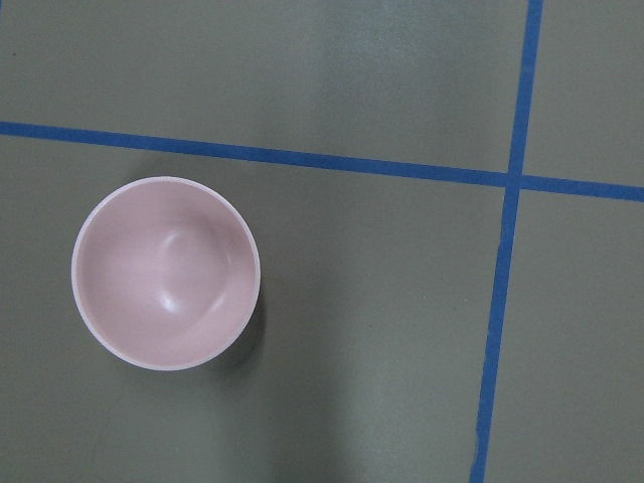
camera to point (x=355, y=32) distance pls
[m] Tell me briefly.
Point (x=355, y=32) is at a depth of 0.331 m.
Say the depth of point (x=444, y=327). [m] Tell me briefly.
The distance between the lens and point (x=444, y=327) is 0.331 m.
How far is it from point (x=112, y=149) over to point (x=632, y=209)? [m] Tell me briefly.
A straight line from point (x=112, y=149) to point (x=632, y=209) would be 0.375 m long.
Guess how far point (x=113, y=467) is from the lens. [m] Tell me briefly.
The distance between the lens and point (x=113, y=467) is 0.352 m.
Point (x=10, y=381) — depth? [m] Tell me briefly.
From the viewpoint of this photo, point (x=10, y=381) is 0.357 m away.
